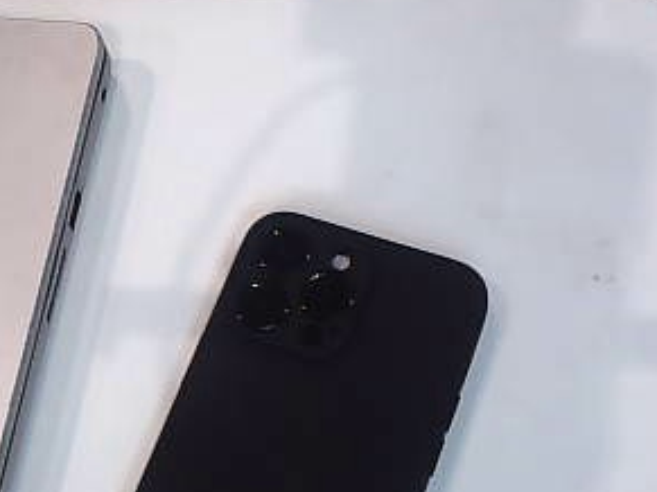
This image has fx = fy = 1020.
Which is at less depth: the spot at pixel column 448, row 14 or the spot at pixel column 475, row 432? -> the spot at pixel column 475, row 432
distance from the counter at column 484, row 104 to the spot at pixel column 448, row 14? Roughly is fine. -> roughly 4 cm
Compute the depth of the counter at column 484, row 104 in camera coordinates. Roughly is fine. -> roughly 35 cm
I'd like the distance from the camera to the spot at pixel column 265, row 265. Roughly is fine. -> roughly 32 cm
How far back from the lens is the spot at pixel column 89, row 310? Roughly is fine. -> roughly 33 cm
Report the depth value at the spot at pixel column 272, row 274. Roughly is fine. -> roughly 32 cm
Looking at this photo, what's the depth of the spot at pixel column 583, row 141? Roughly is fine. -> roughly 34 cm
